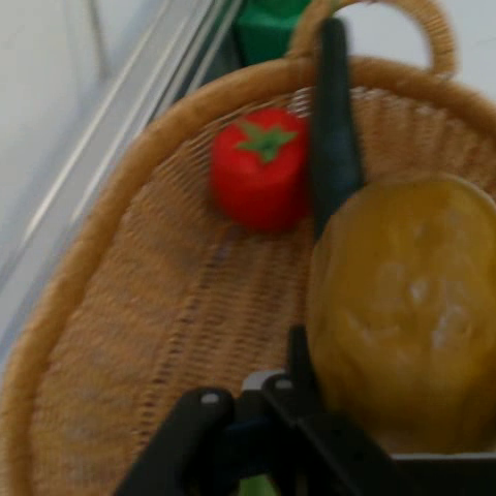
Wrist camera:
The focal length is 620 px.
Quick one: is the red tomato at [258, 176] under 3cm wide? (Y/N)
N
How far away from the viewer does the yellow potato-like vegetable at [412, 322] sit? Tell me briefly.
About 13.8cm.
